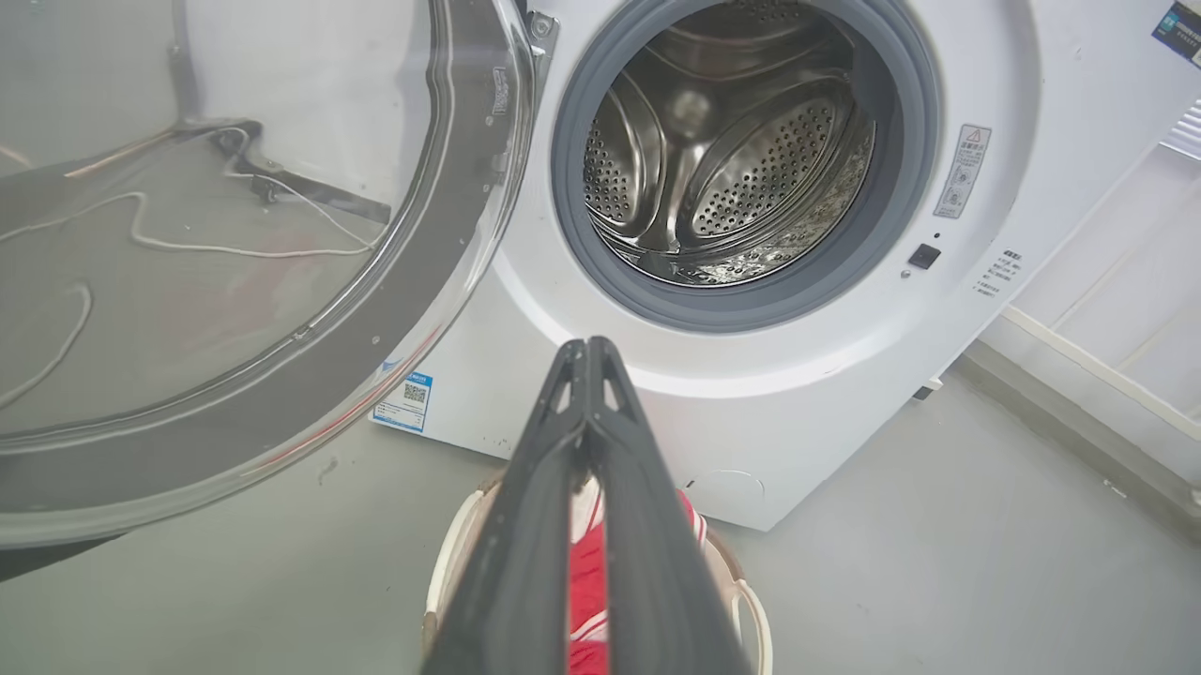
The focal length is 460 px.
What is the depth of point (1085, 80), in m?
0.337
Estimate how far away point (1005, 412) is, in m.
1.373
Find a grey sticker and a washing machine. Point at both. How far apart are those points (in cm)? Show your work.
Grey sticker: pixel (963, 172), depth ≈ 40.0 cm
Washing machine: pixel (778, 412), depth ≈ 54.9 cm
Gap in the image plane ≈ 26.8 cm
Depth gap = 54.9 - 40.0 = 14.9 cm
Total distance = sqrt(gap in the image plane^2 + depth gap^2) = sqrt(26.8^2 + 14.9^2) = 30.7 cm
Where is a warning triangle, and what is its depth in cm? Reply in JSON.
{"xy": [974, 135], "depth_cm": 38.2}
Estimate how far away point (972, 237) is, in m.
0.425
